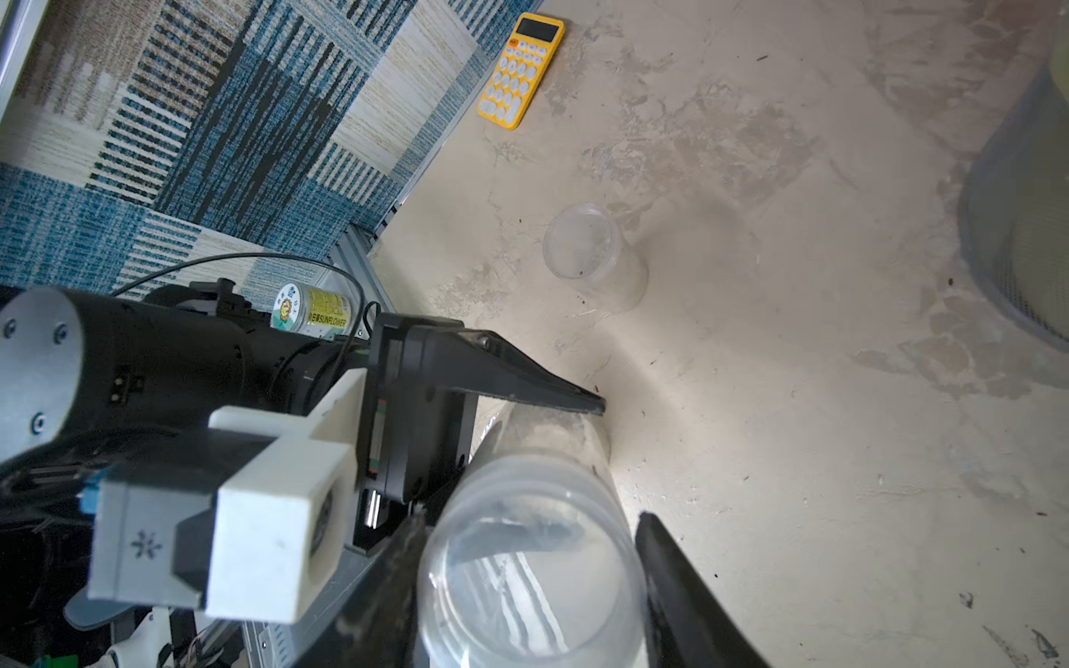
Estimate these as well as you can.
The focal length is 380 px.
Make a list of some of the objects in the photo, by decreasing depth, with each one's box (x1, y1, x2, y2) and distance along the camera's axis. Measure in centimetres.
- yellow calculator: [477, 13, 565, 130]; 51.3 cm
- blue patchwork rug: [0, 0, 538, 307]; 46.5 cm

